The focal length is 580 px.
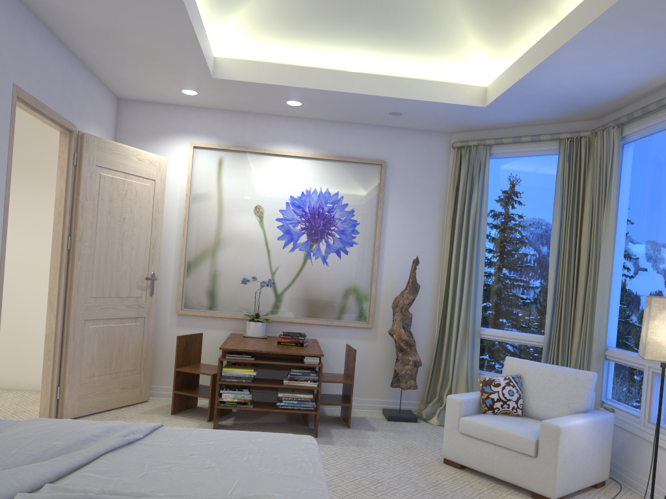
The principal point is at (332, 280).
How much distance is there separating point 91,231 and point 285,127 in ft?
6.05

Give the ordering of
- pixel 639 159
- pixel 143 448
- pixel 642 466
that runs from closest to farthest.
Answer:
pixel 143 448 → pixel 642 466 → pixel 639 159

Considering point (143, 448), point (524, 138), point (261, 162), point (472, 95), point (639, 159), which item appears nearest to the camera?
point (143, 448)

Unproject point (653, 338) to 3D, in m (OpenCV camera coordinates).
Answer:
(1.57, 0.29, 2.82)

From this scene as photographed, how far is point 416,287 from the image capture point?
4863 millimetres

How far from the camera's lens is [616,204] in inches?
157

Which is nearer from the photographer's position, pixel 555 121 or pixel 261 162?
pixel 555 121

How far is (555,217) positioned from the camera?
4453 mm

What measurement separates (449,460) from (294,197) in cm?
250

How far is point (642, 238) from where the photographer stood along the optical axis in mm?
3811

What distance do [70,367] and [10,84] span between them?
1929 mm

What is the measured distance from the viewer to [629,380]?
147 inches

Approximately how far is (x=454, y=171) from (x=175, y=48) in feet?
8.31

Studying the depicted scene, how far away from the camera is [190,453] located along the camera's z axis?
202 cm

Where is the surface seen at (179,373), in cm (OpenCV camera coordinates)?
(-119, 72, 446)

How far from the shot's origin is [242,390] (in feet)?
13.4

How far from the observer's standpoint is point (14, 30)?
9.88ft

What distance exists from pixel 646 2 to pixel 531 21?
1.00 meters

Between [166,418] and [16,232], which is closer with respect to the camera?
[166,418]

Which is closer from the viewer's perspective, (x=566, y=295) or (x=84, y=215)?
(x=84, y=215)

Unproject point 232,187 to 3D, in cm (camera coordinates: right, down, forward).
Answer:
(-86, -80, 492)

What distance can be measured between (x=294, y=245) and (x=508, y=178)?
1.89 meters

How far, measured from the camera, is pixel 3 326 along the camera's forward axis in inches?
189
